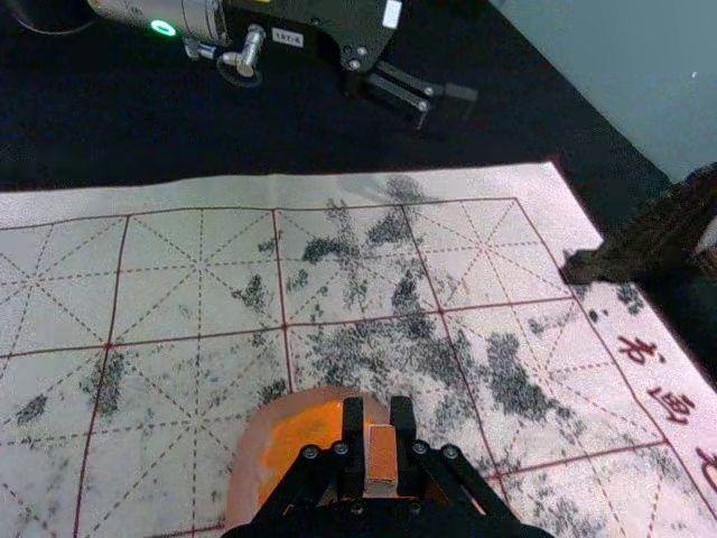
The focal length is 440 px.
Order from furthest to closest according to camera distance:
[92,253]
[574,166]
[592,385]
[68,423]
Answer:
[574,166], [92,253], [592,385], [68,423]

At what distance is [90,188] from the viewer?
1.035 feet

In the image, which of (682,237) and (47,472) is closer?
(47,472)

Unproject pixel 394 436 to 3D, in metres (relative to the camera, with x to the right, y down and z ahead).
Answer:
(0.013, 0.054, 0.143)

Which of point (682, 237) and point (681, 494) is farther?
point (682, 237)

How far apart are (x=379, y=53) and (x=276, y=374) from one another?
182mm

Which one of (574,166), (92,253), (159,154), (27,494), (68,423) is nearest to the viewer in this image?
(27,494)

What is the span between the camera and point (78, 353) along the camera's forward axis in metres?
0.24

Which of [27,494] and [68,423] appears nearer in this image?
[27,494]

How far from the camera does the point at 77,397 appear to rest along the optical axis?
0.22 meters

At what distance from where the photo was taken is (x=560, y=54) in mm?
506

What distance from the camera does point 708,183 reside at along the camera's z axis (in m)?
0.24

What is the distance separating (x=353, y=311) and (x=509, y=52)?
0.43m

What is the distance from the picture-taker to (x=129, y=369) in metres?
0.24

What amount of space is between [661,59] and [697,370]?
0.29 m

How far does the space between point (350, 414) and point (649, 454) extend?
18.5 cm

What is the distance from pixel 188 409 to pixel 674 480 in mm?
252

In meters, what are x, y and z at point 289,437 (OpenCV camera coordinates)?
(-0.031, 0.080, 0.209)

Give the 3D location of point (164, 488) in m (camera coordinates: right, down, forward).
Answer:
(-0.089, 0.102, 0.203)

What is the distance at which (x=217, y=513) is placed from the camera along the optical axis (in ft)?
0.65

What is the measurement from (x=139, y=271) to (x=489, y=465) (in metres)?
0.23

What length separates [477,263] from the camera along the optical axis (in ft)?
1.01

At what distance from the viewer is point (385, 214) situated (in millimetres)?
331
